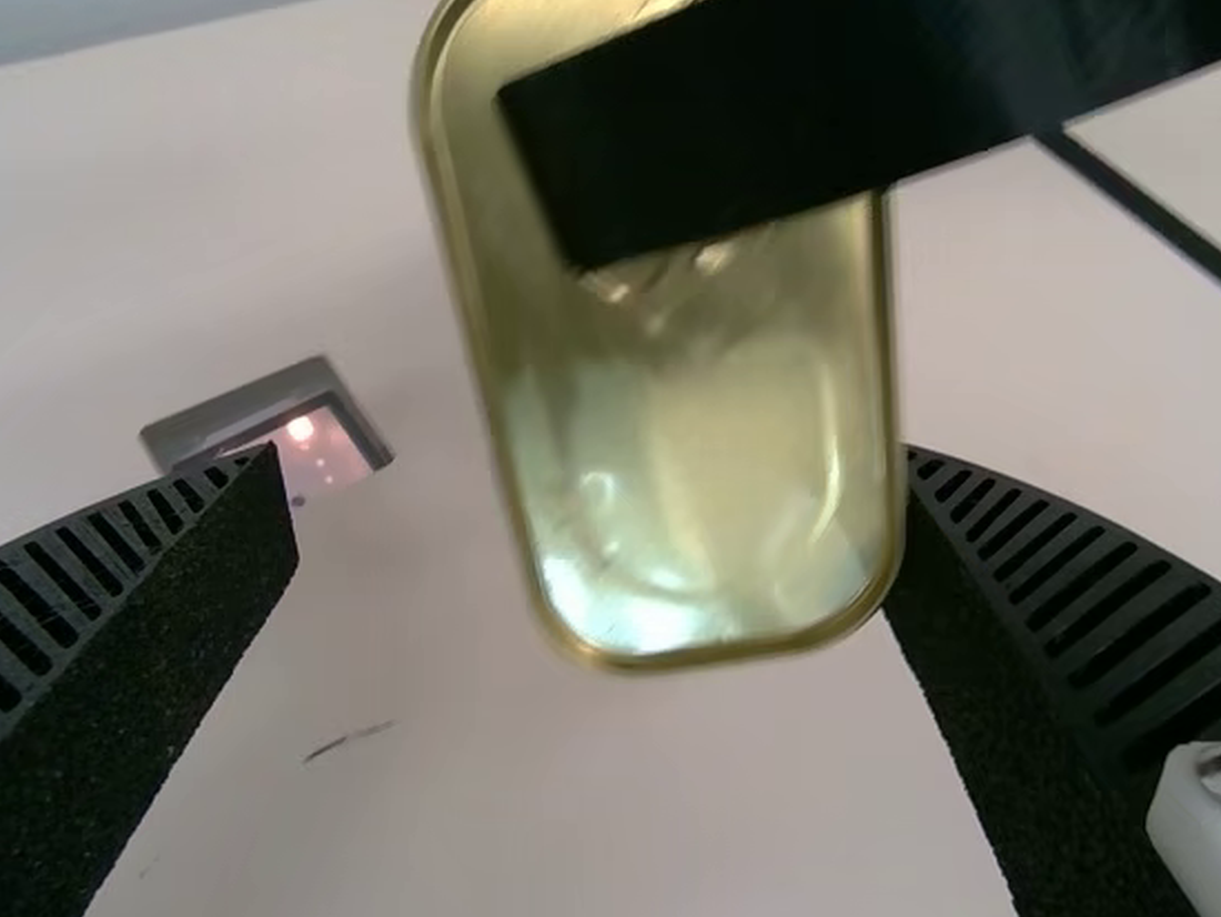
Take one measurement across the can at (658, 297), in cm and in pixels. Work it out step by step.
Actual size ≈ 5.2 cm
Edges: (466, 341), (886, 246)
Size in the image = √((886 - 466)² + (341 - 246)²) = 431 px
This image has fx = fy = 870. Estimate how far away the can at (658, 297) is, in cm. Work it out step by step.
Depth = focal length × actual size / size in the image = 870 × 5.2 / 431 = 10.5 cm
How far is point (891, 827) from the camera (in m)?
0.238
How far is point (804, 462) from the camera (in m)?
0.109
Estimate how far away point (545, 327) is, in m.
0.104
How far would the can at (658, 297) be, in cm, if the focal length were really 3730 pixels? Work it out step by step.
Depth = focal length × actual size / size in the image = 3730 × 5.2 / 431 = 45.0 cm
